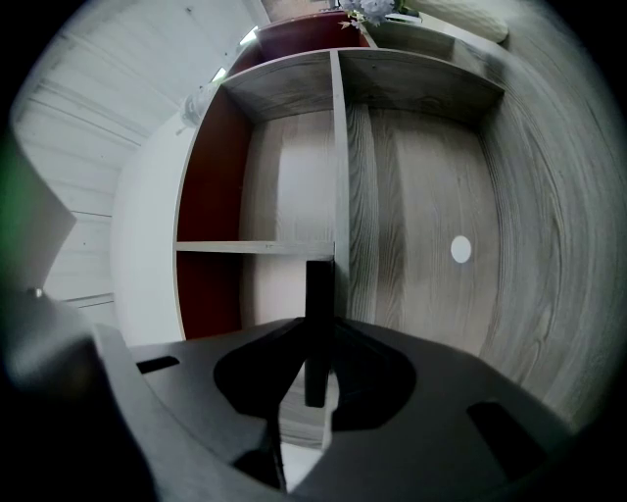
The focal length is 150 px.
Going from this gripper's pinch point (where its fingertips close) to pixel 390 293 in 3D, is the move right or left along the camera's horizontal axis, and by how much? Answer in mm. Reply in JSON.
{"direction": "right", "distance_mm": 126}

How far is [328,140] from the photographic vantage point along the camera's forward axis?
249mm

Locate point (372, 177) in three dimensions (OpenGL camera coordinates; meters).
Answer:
(0.093, 0.119, -0.229)

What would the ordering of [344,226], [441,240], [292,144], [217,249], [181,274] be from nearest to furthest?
[344,226], [217,249], [181,274], [441,240], [292,144]

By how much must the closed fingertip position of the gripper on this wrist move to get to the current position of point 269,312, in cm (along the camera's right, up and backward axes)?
(-8.5, -7.1, -15.8)

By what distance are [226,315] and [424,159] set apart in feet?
1.553

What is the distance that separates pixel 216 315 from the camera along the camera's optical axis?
21.3 centimetres

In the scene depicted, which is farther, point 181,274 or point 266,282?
point 266,282

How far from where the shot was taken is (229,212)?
24.9 cm

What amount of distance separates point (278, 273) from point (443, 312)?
309 millimetres

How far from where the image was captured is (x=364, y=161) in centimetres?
23.1

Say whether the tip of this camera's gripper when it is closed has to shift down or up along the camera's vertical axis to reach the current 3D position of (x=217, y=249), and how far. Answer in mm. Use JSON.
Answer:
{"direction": "up", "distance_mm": 51}

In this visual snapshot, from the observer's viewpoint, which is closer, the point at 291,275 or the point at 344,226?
the point at 344,226

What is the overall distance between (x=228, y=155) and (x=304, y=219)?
0.192 meters

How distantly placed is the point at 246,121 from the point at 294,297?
1.287ft

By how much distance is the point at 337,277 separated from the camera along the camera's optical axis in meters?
0.112

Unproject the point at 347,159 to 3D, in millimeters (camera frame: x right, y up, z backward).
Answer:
(25, 75, -113)

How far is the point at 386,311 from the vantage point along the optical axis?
223mm

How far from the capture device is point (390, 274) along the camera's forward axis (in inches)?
8.81

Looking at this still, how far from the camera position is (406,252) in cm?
22.1

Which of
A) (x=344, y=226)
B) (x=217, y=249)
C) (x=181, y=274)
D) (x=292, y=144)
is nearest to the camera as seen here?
(x=344, y=226)

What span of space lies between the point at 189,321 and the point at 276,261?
17.1cm

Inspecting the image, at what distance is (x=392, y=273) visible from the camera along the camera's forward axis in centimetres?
22.3

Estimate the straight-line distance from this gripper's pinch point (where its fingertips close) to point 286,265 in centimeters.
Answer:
16.3

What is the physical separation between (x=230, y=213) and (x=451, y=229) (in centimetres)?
40.3

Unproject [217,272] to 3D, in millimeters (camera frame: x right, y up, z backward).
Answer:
(-172, -41, -222)

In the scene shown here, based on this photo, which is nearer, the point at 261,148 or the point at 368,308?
the point at 368,308
